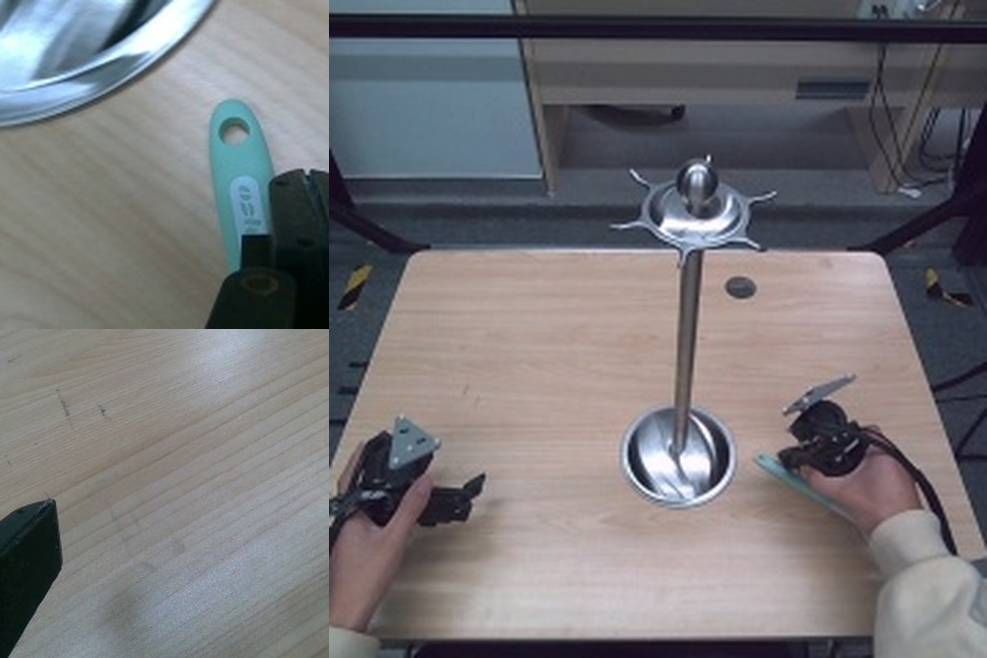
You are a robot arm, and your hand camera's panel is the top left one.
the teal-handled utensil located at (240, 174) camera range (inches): 4.1
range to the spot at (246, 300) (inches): 2.6
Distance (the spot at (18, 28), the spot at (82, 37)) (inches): 0.8
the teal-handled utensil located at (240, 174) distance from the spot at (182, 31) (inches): 1.9
